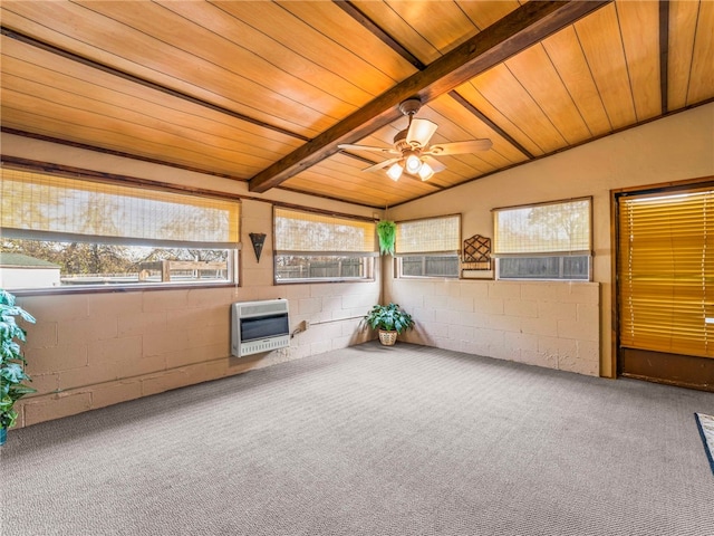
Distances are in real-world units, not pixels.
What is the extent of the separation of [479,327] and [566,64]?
3263mm

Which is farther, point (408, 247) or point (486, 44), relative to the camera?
point (408, 247)

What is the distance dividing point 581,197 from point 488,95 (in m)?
2.01

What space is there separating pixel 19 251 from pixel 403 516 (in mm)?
3455

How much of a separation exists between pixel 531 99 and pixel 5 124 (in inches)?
168

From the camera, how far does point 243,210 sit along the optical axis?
397 centimetres

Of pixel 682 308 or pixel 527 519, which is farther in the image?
pixel 682 308

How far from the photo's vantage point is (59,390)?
2.76 meters

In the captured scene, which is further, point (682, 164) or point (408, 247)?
point (408, 247)

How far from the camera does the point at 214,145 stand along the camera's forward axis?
3.13m

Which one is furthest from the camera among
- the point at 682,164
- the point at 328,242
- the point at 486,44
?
the point at 328,242

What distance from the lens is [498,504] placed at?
1727 mm

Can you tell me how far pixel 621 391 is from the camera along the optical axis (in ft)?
10.8

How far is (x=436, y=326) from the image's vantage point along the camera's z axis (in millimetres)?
5078

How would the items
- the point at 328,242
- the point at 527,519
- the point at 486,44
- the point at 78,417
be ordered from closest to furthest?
the point at 527,519 → the point at 486,44 → the point at 78,417 → the point at 328,242

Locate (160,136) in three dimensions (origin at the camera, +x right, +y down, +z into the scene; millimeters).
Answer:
(-1742, -1160, 2850)

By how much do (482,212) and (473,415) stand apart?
2883 mm

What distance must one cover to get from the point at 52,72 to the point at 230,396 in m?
2.84

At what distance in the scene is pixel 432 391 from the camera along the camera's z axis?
3324 mm

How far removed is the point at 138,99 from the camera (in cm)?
234

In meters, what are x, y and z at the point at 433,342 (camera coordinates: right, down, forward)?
(1.22, 1.18, 5.12)

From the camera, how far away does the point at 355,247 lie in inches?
209

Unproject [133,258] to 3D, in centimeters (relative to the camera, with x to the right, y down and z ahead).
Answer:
(-225, -10, 324)
